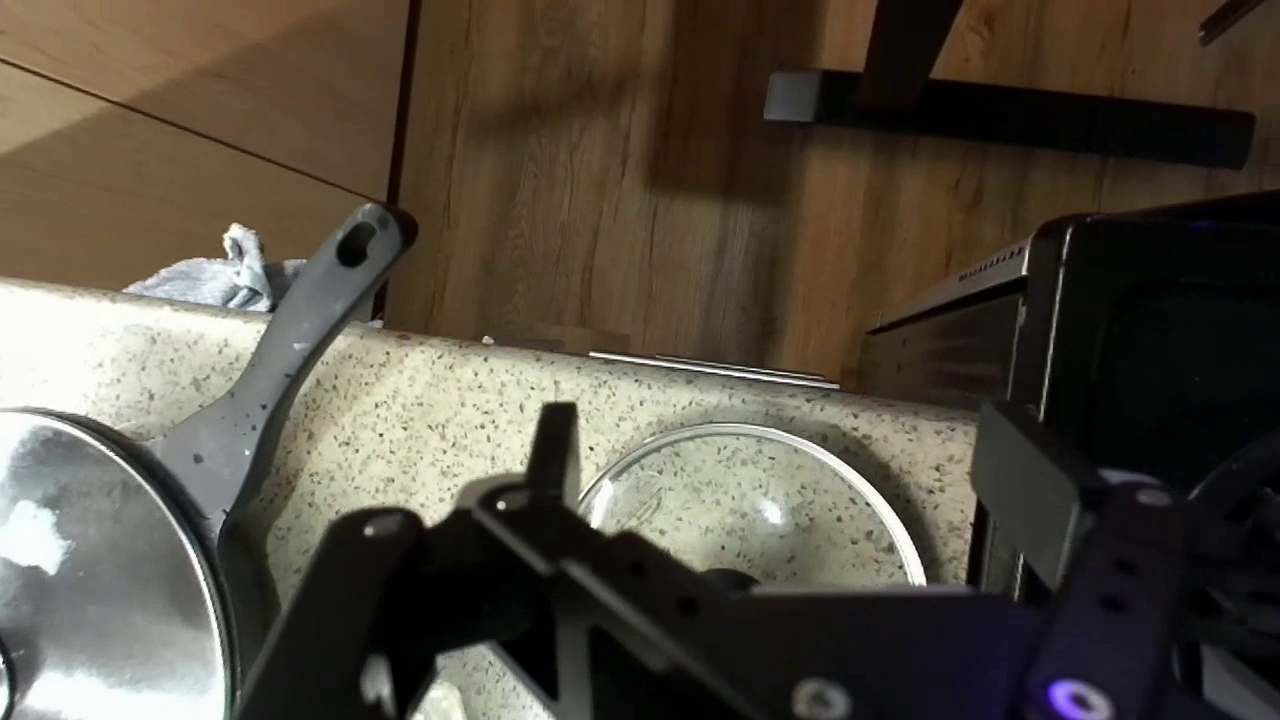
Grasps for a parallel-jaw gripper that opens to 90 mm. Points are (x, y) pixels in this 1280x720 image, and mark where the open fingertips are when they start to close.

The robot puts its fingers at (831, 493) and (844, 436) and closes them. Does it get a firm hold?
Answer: Yes

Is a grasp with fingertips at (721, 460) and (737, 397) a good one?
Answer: Yes

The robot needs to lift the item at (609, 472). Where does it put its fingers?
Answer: [[767, 462], [782, 406]]

